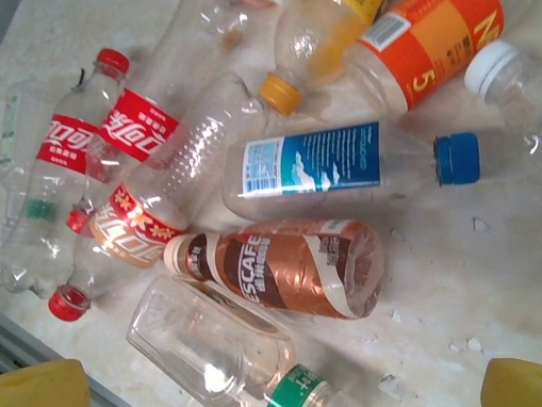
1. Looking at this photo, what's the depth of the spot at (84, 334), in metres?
about 0.379 metres
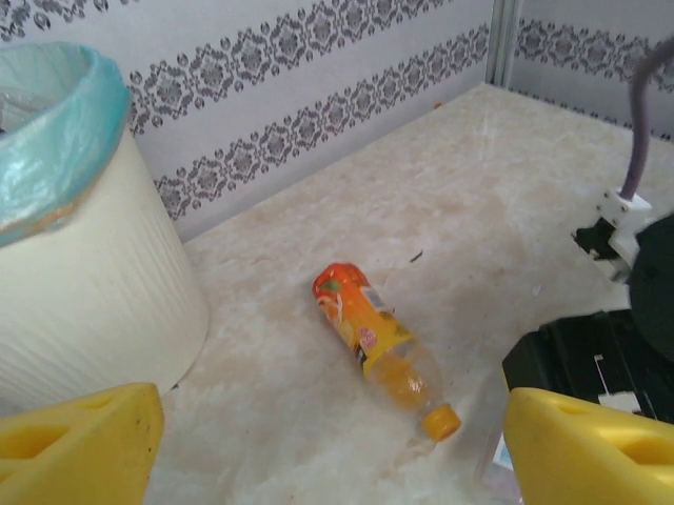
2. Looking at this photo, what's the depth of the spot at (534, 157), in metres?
about 0.640 metres
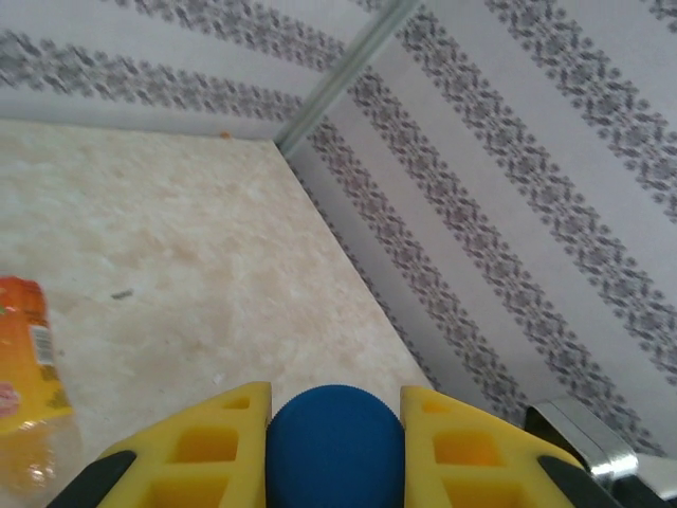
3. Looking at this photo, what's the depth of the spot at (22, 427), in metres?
about 0.291 metres
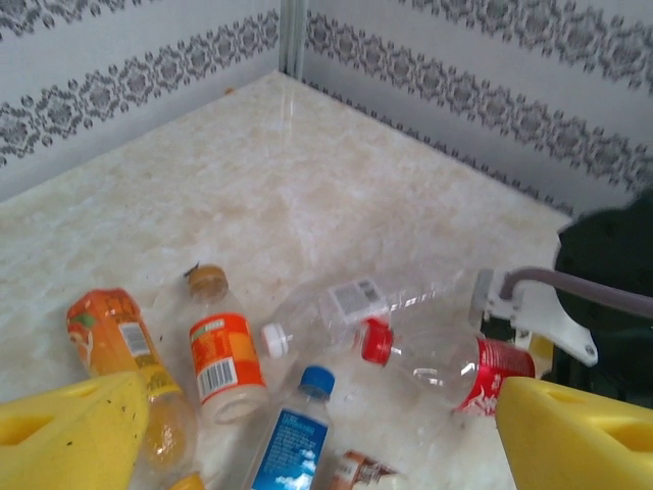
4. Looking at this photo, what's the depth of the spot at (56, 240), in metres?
about 0.475 metres
